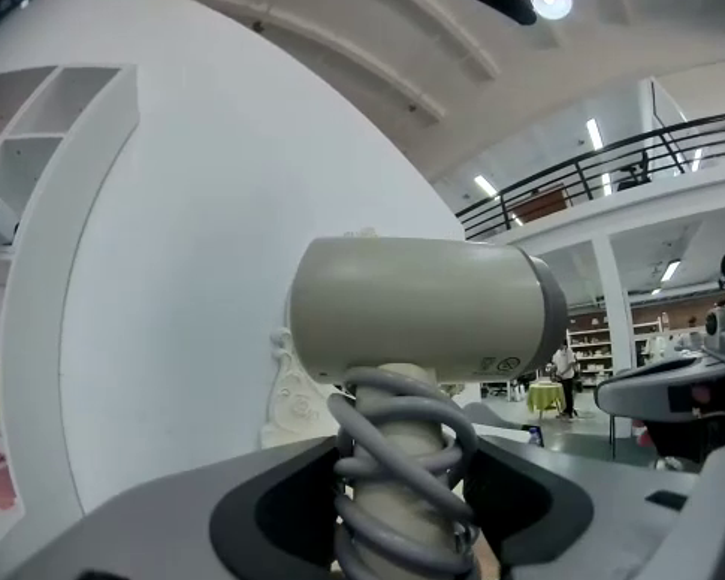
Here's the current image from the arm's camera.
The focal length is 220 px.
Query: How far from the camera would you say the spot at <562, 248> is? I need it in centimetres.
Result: The depth is 231.0 cm.
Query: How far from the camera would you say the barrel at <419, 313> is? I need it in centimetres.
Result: The depth is 9.2 cm.
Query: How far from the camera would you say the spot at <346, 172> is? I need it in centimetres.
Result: The depth is 101.0 cm.
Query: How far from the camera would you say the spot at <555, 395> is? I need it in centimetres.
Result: The depth is 287.4 cm.
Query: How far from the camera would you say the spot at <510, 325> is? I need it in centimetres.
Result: The depth is 8.7 cm.
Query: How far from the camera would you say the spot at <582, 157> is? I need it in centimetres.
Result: The depth is 224.1 cm.
